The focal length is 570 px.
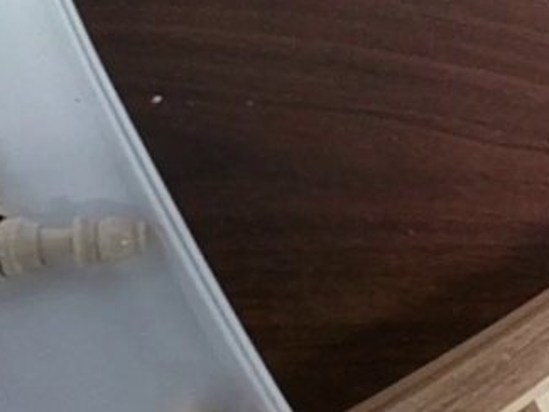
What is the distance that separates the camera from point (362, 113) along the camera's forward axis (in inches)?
7.57

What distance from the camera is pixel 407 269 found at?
174 mm

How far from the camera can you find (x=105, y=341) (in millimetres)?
152

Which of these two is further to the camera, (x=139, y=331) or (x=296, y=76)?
(x=296, y=76)

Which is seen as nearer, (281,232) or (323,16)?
(281,232)

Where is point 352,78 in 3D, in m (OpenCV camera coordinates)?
(0.027, -0.045, 0.197)

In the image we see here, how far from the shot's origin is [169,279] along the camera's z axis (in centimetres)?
16.1

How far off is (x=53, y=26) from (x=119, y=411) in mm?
131

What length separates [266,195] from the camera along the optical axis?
17.7cm

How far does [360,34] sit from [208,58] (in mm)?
57

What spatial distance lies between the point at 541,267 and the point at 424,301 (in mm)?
47

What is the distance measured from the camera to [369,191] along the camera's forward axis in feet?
0.597

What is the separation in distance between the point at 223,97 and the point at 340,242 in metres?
0.062

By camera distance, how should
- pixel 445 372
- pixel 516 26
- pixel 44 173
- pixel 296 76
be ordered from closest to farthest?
pixel 445 372 < pixel 44 173 < pixel 296 76 < pixel 516 26

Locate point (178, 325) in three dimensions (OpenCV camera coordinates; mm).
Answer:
(-27, 33, 156)

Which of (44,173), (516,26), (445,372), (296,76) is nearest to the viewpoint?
(445,372)

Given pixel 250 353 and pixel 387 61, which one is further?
pixel 387 61

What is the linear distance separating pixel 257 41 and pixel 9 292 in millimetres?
117

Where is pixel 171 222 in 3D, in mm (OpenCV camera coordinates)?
(-30, 4, 164)

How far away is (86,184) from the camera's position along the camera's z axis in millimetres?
168

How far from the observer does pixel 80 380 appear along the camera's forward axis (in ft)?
0.483

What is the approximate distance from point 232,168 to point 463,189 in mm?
78

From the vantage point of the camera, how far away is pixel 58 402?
0.144 meters
